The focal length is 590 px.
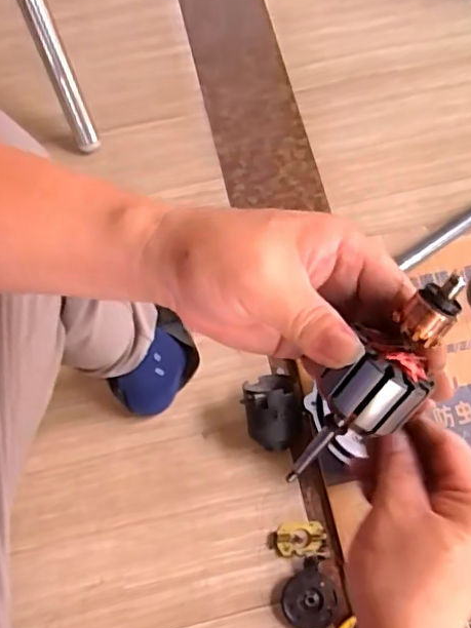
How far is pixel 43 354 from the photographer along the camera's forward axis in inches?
18.97

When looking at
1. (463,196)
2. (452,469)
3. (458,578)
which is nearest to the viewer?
(458,578)

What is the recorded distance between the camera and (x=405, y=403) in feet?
0.834

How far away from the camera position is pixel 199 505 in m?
0.753

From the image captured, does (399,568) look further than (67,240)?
No

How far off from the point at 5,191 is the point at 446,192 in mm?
818

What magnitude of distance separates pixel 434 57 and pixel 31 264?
102.2 cm

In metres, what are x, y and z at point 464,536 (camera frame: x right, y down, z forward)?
(0.101, 0.098, 0.236)

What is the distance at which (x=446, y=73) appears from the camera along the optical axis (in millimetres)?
1102

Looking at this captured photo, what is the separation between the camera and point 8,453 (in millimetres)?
432

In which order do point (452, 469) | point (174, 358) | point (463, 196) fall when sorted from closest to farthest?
1. point (452, 469)
2. point (174, 358)
3. point (463, 196)

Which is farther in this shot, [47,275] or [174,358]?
[174,358]

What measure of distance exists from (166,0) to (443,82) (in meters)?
0.538

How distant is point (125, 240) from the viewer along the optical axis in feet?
0.971

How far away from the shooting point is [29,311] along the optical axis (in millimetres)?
446

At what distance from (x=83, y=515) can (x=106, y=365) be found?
0.828 ft

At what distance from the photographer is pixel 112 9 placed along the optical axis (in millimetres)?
1247

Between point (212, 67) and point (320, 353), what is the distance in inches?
39.17

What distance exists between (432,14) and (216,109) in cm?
45.9

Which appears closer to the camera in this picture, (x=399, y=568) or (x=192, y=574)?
(x=399, y=568)

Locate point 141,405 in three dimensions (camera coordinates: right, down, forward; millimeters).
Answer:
(-125, 130, 800)

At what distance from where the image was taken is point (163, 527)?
74.5 cm

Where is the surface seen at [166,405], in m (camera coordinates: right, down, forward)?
(-0.092, 0.131, 0.808)
